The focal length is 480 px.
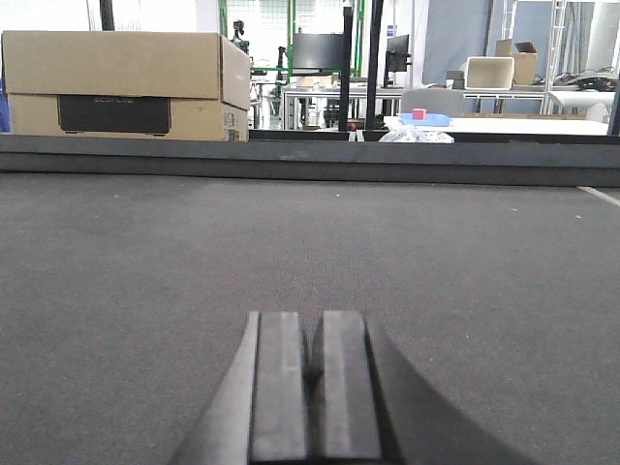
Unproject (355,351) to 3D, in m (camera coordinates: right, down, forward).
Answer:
(0.010, 0.028, 0.100)

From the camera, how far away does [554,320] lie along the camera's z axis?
472mm

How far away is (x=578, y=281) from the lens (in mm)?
554

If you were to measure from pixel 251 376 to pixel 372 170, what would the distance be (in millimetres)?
928

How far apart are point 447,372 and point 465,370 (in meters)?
0.016

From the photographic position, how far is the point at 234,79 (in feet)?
3.621

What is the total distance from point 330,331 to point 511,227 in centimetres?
69.7

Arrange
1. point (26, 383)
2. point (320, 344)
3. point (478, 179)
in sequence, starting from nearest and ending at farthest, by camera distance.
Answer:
point (320, 344)
point (26, 383)
point (478, 179)

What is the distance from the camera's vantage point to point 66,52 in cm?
101.9

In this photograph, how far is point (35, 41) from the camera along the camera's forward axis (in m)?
1.019

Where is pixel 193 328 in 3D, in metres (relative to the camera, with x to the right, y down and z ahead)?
(-0.108, 0.104, 0.452)

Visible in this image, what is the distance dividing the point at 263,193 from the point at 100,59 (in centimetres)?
46.0

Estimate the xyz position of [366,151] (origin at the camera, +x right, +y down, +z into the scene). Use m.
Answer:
(0.118, -0.135, 0.989)

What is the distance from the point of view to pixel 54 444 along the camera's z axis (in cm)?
31.5

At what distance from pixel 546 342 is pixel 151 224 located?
55.1cm

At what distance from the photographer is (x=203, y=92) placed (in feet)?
3.330

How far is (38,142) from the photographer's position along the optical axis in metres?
1.047

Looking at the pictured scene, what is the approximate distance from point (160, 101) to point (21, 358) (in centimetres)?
72.6

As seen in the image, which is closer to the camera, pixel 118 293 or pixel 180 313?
pixel 180 313

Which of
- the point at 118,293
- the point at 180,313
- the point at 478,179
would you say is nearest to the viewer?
the point at 180,313

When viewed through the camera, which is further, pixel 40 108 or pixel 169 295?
pixel 40 108

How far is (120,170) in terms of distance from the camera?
3.469 feet

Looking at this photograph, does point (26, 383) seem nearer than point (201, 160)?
Yes
